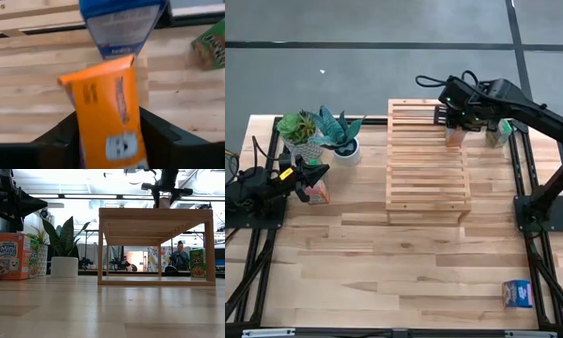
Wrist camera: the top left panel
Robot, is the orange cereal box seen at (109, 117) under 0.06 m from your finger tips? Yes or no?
Yes.
